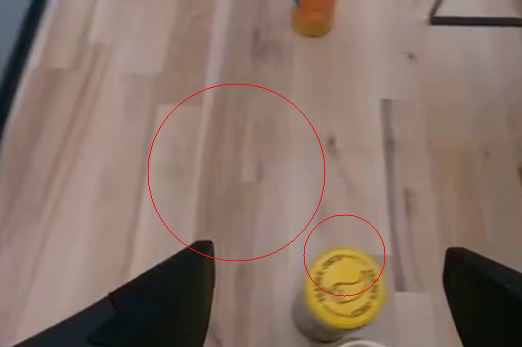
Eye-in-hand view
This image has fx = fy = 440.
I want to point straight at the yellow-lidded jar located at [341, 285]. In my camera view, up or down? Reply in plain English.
For pointing at the yellow-lidded jar located at [341, 285], the required shift in the wrist image is down.
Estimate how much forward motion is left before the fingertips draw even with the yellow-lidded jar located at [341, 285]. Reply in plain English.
The along-axis distance from the fingertips to the yellow-lidded jar located at [341, 285] works out to 12.6 cm.
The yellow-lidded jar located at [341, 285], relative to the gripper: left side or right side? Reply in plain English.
To grasp the yellow-lidded jar located at [341, 285], the jaws have to slide right.
